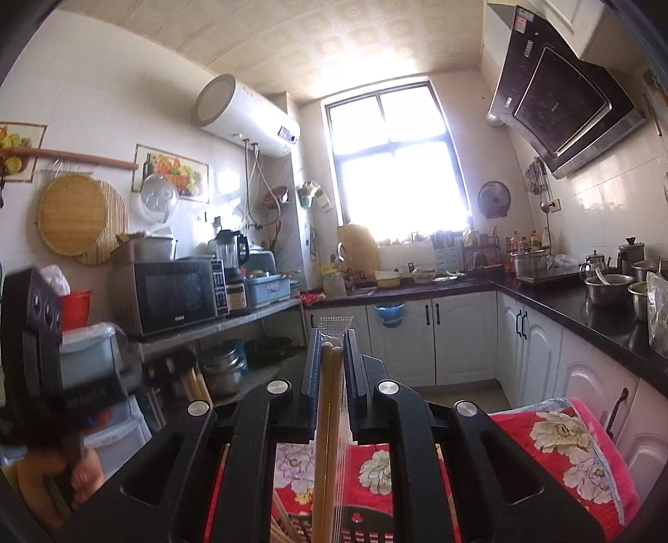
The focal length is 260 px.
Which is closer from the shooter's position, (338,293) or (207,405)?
(207,405)

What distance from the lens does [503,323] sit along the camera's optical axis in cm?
117.7

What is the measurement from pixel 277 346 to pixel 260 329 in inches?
13.83

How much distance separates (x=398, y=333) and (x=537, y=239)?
3.990 feet

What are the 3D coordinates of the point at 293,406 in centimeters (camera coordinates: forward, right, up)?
(7.3, -1.2, -4.2)

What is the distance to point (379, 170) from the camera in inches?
84.78

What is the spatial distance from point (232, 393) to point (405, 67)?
2.847m

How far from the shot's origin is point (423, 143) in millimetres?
1993

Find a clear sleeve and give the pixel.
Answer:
(328, 417)

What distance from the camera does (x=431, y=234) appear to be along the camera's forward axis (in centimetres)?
196.7

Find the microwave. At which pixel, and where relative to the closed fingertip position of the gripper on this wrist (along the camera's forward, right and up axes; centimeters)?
[175,294], offset (73.4, -61.1, -4.1)

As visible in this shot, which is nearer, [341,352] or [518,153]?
[341,352]

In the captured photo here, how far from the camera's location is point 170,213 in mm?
1134

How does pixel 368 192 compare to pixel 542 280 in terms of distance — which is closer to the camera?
pixel 542 280

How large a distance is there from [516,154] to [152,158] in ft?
8.692

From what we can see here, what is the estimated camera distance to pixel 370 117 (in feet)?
7.138

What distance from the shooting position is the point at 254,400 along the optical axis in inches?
2.83

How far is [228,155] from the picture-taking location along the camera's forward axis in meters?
1.662

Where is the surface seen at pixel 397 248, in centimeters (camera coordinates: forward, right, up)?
(206.1, 53.8, 21.7)
